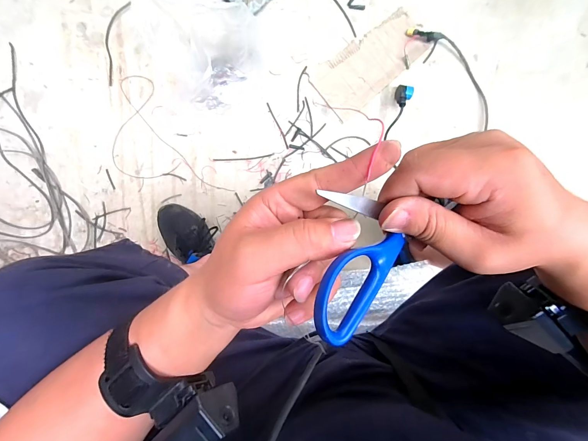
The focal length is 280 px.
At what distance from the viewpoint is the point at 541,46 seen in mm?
783

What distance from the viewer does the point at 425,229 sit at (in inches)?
5.97

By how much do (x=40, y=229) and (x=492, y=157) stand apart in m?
0.902

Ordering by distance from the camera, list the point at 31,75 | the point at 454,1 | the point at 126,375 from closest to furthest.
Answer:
1. the point at 126,375
2. the point at 31,75
3. the point at 454,1

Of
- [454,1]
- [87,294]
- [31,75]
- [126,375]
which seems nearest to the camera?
[126,375]

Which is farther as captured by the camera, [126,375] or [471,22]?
[471,22]

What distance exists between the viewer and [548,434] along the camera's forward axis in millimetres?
296

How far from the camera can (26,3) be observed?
2.116 feet

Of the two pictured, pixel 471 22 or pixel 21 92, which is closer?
pixel 21 92

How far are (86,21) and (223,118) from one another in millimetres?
391

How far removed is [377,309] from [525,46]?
2.750 feet

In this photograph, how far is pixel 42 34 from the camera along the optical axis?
65.1 cm

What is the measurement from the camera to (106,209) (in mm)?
693

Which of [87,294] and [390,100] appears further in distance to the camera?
[390,100]

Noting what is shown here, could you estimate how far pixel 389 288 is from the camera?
1.719 feet

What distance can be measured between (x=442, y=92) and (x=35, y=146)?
101.3 cm

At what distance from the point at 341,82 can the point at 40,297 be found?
2.333 ft

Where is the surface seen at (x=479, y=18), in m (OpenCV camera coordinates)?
(0.492, -0.538, 0.756)

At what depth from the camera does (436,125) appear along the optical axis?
739mm

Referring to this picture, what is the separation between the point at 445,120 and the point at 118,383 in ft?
2.766

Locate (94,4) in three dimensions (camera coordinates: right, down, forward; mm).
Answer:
(-470, -512, 661)

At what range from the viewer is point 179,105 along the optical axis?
659 millimetres

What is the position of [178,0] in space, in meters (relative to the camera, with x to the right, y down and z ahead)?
(-0.222, -0.424, 0.542)
